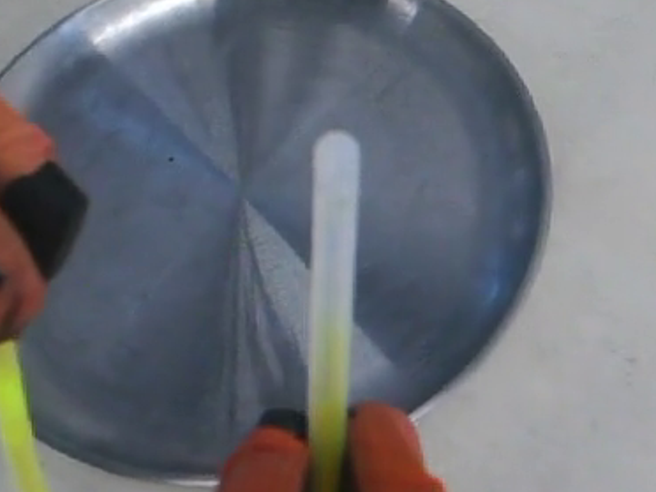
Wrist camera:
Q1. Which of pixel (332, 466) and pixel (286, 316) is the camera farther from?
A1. pixel (286, 316)

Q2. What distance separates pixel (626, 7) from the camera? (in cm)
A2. 40.5

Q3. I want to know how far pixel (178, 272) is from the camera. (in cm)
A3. 36.3

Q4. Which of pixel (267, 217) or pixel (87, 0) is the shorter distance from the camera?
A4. pixel (267, 217)

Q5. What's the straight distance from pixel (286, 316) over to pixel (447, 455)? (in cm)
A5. 8.3

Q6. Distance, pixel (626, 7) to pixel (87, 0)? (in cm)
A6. 26.4

